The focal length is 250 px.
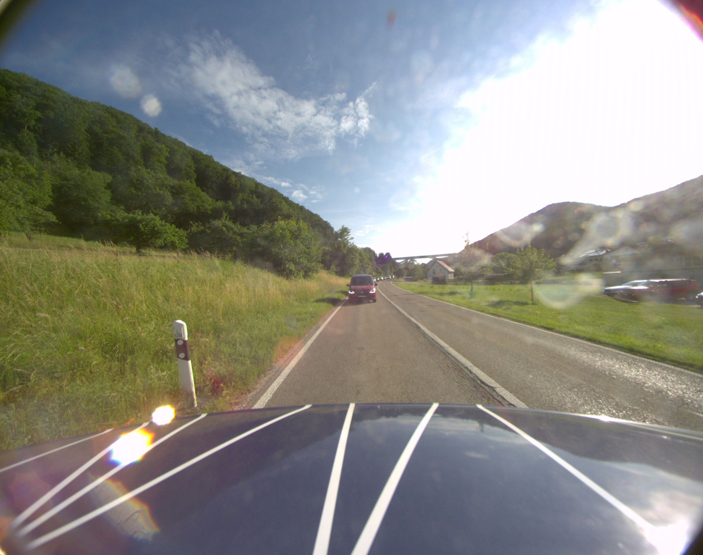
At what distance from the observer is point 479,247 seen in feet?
89.5

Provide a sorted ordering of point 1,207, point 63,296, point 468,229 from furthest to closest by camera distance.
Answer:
point 468,229 > point 1,207 > point 63,296

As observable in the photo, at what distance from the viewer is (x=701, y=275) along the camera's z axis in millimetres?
27798

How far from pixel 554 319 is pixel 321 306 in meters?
10.3

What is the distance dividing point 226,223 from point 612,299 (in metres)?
45.2

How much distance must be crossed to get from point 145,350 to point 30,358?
1239mm

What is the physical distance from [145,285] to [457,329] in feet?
32.1

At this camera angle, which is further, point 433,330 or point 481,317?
point 481,317

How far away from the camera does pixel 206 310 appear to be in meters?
7.27

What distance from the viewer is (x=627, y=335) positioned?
23.7 feet

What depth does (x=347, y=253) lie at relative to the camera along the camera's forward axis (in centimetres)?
6063

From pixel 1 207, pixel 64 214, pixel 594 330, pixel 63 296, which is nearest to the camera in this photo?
pixel 63 296

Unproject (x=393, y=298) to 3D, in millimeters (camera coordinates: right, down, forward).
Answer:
(3000, 1368, 18399)

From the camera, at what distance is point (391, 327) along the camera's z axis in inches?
323

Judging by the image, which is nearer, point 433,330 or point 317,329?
point 433,330

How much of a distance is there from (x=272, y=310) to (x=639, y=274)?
4988 cm

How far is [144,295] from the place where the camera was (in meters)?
6.94

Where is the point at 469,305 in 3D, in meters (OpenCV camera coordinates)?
(6.64, 1.40, 14.07)

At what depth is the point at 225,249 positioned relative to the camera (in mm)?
34719

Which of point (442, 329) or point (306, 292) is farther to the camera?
point (306, 292)

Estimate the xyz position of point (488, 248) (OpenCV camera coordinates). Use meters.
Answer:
(14.90, -3.53, 27.11)

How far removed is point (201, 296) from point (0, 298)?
4.04 meters

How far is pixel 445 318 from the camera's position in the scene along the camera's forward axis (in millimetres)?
9558
